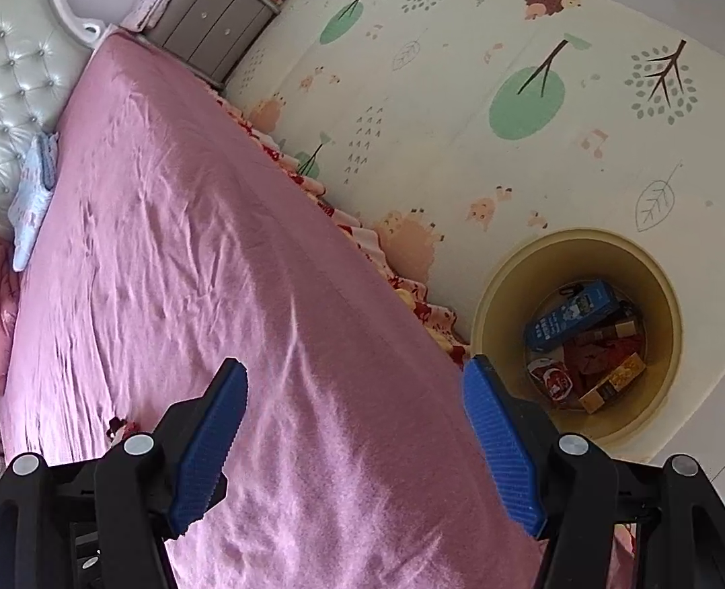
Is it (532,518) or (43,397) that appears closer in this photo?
(532,518)

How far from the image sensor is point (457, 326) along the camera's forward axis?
32.47 inches

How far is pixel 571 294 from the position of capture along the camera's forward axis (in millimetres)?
699

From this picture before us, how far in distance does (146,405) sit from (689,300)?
90.6 cm

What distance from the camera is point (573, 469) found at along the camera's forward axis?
0.07m

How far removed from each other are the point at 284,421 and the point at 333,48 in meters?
1.23

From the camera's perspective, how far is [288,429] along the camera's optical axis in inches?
14.13

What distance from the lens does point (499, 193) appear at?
81.8cm

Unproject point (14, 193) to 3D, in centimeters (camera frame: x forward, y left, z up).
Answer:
(138.1, 163.4, 42.9)

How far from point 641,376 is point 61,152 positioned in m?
1.89

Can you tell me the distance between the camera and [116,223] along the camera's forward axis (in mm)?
667

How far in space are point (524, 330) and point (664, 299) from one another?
1.011 ft

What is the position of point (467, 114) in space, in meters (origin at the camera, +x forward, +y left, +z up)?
(0.883, -0.251, 0.418)

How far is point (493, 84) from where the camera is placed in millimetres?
851

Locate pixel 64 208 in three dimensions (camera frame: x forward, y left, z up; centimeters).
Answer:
(99.7, 90.8, 24.3)

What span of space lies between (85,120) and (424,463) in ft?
4.64

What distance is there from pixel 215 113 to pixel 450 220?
1.989ft

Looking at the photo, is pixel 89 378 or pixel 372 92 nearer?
pixel 89 378

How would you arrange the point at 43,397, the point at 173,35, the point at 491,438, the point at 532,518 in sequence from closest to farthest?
the point at 532,518 < the point at 491,438 < the point at 43,397 < the point at 173,35

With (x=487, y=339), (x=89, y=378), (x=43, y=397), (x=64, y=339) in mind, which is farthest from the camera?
(x=43, y=397)

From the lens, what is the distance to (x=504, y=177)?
2.678 ft

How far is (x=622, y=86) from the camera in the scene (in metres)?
0.68

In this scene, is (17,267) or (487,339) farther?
(17,267)
